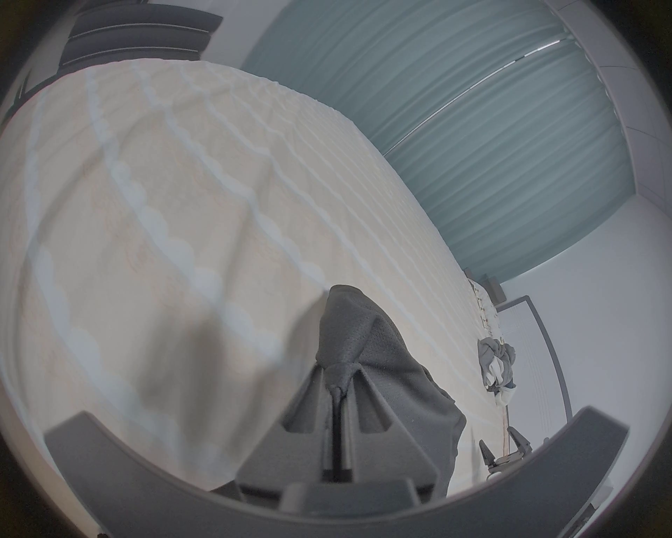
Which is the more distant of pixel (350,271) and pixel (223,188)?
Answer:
pixel (350,271)
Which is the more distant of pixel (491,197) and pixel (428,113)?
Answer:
pixel (491,197)
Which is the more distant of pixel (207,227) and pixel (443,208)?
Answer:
pixel (443,208)
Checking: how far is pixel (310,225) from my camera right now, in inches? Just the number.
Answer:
7.6
